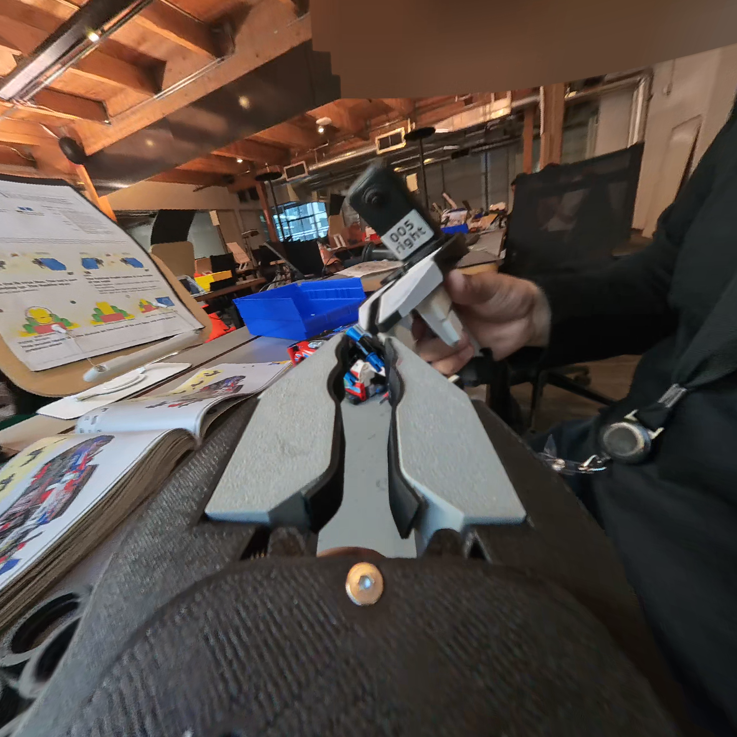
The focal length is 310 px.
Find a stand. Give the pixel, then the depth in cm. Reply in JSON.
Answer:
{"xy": [188, 301], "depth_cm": 68.6}

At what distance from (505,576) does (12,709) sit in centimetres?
26.0

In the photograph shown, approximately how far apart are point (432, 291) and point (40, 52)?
5.353 m

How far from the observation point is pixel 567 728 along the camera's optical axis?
37mm

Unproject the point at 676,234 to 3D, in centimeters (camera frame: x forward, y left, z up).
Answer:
(29.2, -29.1, 12.6)

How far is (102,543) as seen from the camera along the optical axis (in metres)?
0.249

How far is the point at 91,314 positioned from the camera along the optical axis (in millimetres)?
519

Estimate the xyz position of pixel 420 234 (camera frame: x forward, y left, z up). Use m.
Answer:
(0.281, -0.048, 0.122)

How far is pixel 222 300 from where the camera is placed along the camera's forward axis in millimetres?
2316

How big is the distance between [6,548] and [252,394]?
0.873 feet

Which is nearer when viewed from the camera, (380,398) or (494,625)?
(494,625)

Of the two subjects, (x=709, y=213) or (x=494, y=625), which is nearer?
(x=494, y=625)

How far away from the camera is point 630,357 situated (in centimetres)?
174.8

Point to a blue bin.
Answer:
(304, 306)

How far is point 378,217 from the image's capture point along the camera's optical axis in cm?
27.4

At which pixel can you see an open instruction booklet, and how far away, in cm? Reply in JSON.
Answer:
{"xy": [119, 418], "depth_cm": 39.2}

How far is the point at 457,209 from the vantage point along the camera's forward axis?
2.934 m

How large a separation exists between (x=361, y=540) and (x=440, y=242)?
22.6 cm

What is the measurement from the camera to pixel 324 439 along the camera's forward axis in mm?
81
